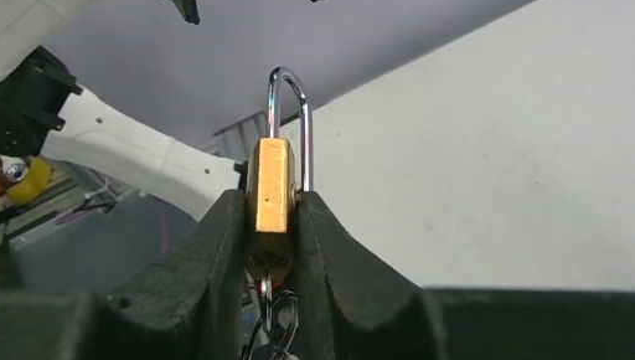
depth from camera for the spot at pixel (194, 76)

Around 79.6 cm.

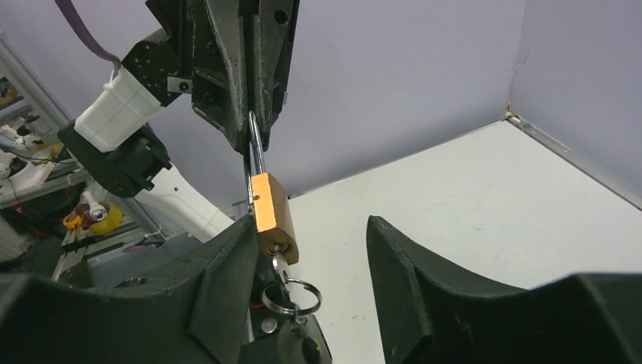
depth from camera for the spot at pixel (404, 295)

Around 8.8 cm.

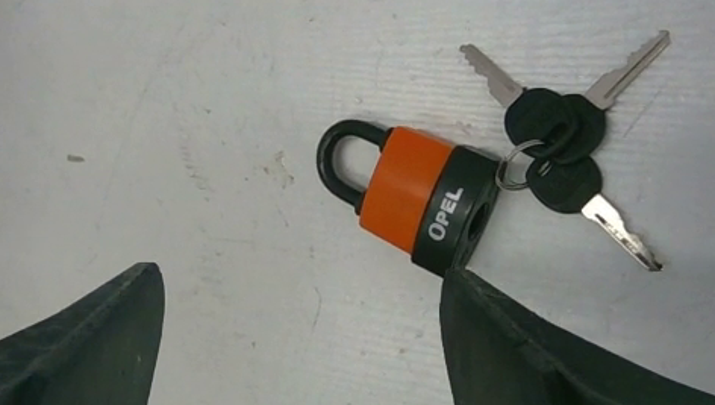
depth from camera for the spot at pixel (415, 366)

Around 26.7 cm.

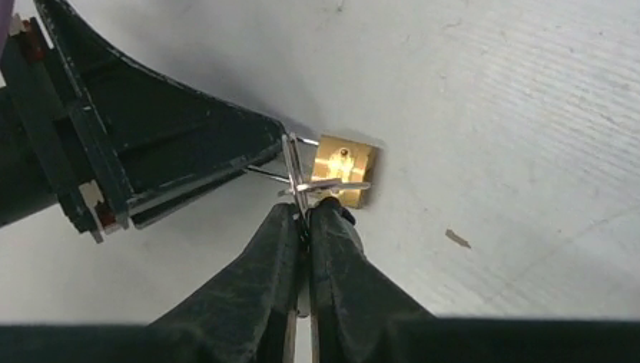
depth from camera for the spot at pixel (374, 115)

Around 29.0 cm.

